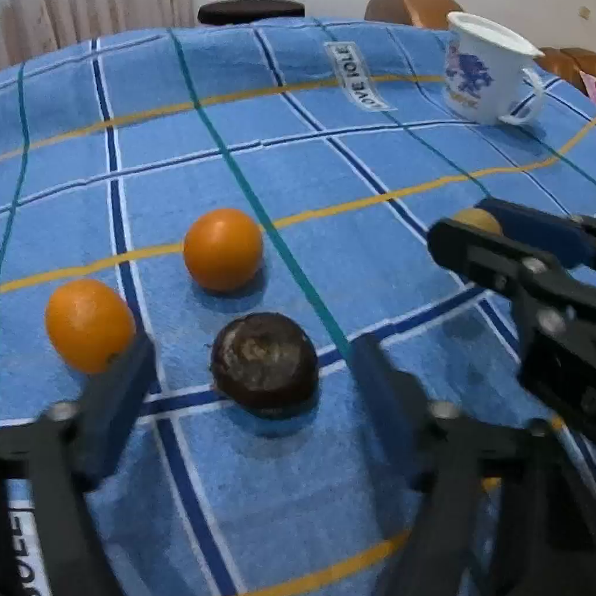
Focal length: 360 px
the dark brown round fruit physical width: 3.7 cm
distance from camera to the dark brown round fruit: 11.3 cm
